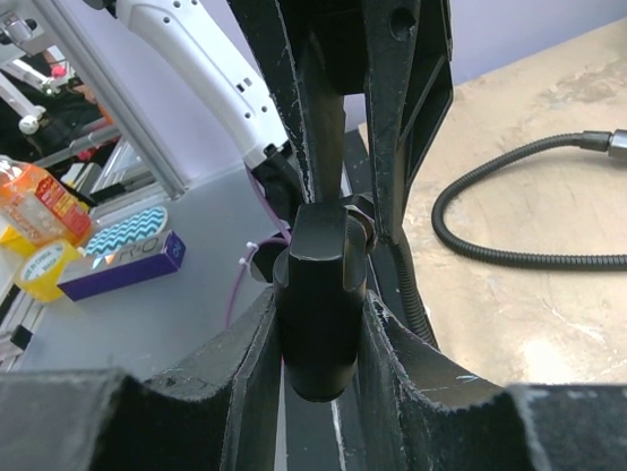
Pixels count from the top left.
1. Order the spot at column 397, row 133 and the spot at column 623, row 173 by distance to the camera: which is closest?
the spot at column 397, row 133
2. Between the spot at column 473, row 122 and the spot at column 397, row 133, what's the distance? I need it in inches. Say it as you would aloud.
twenty inches
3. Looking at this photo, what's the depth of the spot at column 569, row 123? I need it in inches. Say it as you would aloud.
twenty-one inches
